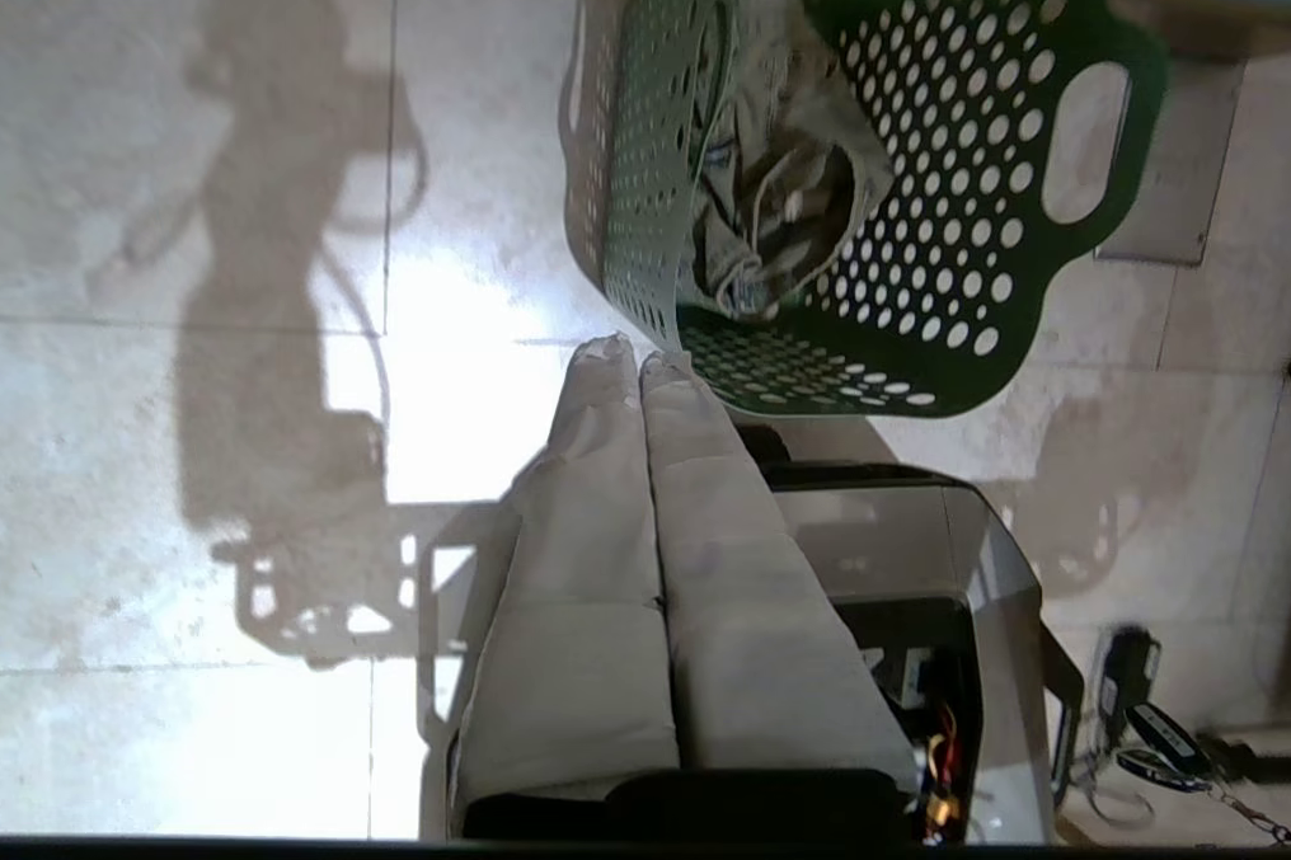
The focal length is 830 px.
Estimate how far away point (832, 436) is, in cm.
91.2
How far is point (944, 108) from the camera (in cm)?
67.0
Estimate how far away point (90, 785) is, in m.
0.837
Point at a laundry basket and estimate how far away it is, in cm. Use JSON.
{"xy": [963, 26], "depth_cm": 65.0}
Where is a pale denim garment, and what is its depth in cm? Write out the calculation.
Pixel: (794, 182)
Endpoints: (763, 319), (824, 45)
Apparent size = √((824 − 763)² + (319 − 45)²) = 281 px
True size ≈ 25.8 cm
Depth = focal length × true size ÷ apparent size = 830 × 25.8 ÷ 281 = 76.2 cm
